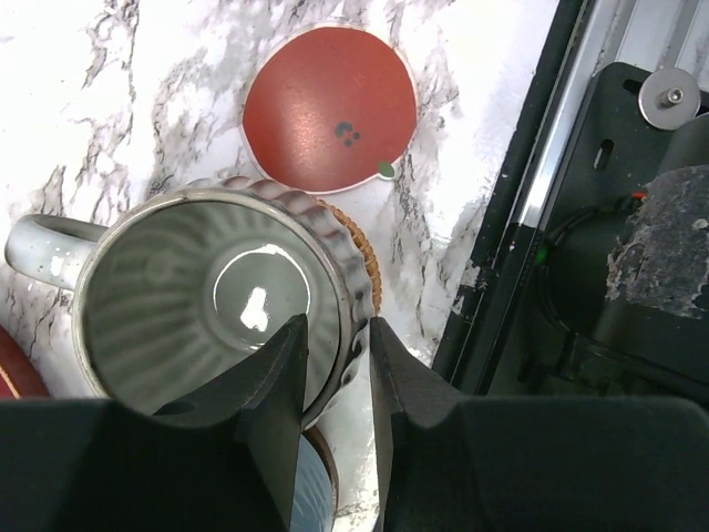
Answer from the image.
What's the z-distance of the surface at [688, 310] from the camera? Answer in cm. Format: JSON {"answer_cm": 9.6}
Depth reading at the surface at [646, 114]? Answer in cm. Format: JSON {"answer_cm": 21.1}
Estimate depth: the surface at [448, 94]. Answer in cm. Format: JSON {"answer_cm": 21.6}
what depth is the surface at [157, 369] at
Answer in cm. Format: JSON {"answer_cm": 16.6}
How far off is the surface at [290, 286] from whoever took this picture? Answer in cm. Format: JSON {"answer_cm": 20.8}
